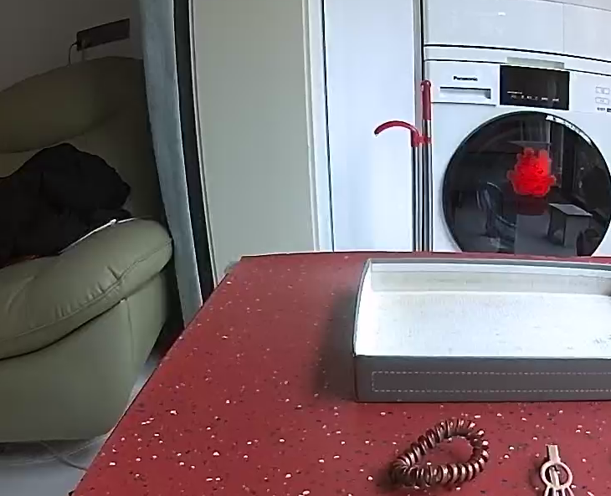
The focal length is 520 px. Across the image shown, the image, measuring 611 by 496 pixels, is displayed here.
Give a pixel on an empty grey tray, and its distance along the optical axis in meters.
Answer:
(536,374), 0.315 meters

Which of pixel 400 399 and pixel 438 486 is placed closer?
pixel 438 486

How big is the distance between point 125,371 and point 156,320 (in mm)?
200

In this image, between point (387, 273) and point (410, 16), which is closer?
point (387, 273)

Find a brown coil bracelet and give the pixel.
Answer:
(438, 453)

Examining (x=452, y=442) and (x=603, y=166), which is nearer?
(x=452, y=442)

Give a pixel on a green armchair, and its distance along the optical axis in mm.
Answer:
(8, 319), 951 mm

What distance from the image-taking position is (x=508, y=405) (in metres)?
0.323

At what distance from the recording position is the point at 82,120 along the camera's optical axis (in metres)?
1.497

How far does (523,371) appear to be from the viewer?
0.316 metres

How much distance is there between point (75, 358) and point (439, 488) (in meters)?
0.919

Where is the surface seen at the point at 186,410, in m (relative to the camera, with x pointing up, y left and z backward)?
(-0.116, 0.090, -0.362)

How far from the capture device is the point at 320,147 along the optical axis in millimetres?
1283

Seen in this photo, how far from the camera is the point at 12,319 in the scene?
950 millimetres

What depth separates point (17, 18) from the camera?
1972 mm

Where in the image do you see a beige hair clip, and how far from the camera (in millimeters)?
(554, 494), 230 millimeters

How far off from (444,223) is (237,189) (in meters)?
0.589

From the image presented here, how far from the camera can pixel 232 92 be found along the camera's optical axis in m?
1.136

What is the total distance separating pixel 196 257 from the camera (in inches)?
50.30

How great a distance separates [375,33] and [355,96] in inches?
7.58

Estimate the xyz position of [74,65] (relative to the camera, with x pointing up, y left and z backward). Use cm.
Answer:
(65.9, 78.4, -157.6)
